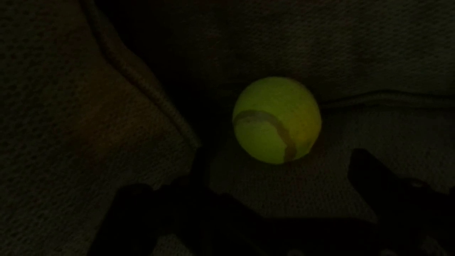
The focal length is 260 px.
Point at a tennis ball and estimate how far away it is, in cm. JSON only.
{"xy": [277, 122], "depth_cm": 16.3}
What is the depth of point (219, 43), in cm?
19.0
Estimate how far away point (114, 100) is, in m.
0.152
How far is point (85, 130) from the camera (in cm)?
13.2
